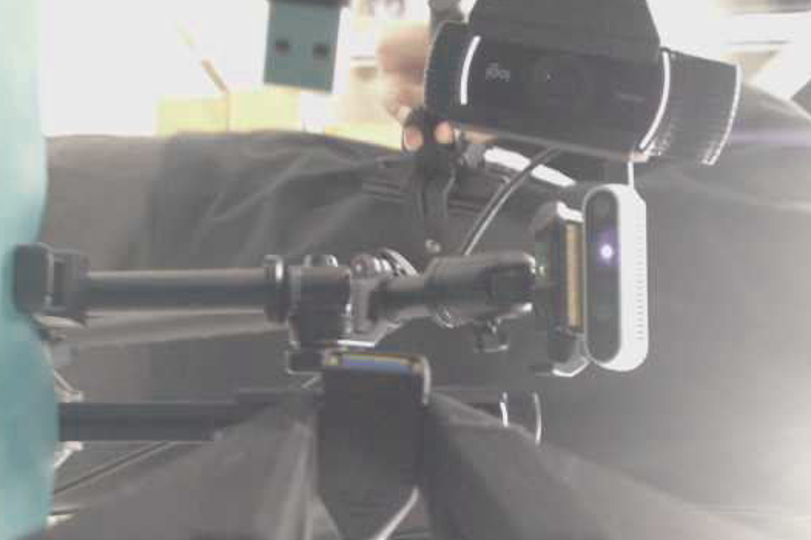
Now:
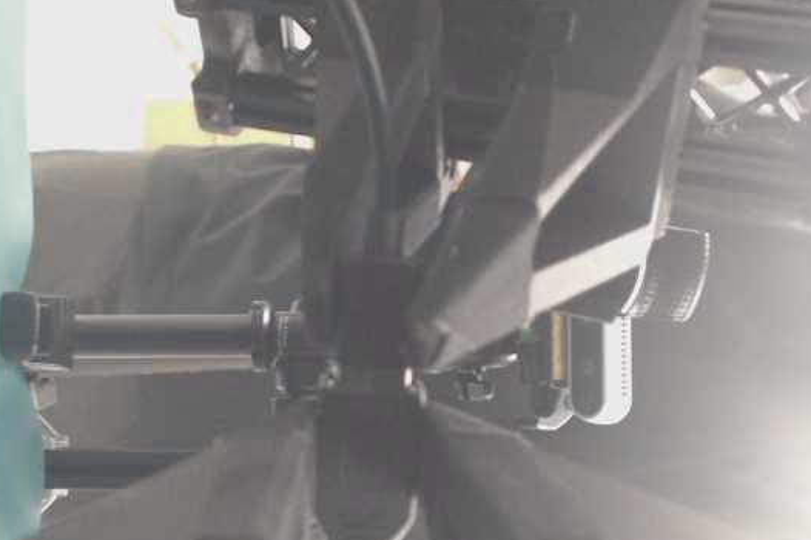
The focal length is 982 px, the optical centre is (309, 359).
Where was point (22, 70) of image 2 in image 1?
[33, 24]
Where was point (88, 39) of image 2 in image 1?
[104, 33]
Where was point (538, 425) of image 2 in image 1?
[554, 370]
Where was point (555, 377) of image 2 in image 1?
[571, 322]
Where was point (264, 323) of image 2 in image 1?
[277, 276]
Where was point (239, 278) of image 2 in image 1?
[254, 253]
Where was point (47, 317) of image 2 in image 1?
[60, 271]
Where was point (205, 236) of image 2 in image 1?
[220, 212]
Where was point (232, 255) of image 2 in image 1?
[246, 230]
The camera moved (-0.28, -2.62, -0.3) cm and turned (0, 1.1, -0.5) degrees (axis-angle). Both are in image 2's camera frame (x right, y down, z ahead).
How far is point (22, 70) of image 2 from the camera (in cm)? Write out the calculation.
Match in image 1: (33, 24)
Lens distortion: small
Corrected for the turn = (33, 24) rotated by (0, -1.1, 0.5) degrees = (16, 20)
Shift in y = 20 - 70 = -50 px
Pixels from centre = 20 - 359 = -339 px
Depth = (focal length · move down - pixels from centre · move ahead) / shift = (982 · (-2.62) - (-339) · (-0.3)) / (-50) = (-2572.84 - 101.7) / (-50) = -2674.54 / (-50) = 53.5 cm
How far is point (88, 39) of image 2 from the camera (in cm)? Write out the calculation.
Match in image 1: (104, 33)
Lens distortion: small
Corrected for the turn = (104, 33) rotated by (0, -1.1, 0.5) degrees = (87, 30)
Shift in y = 30 - 39 = -9 px, too small to triangulate
Depth by eye ≈ 277.6 cm
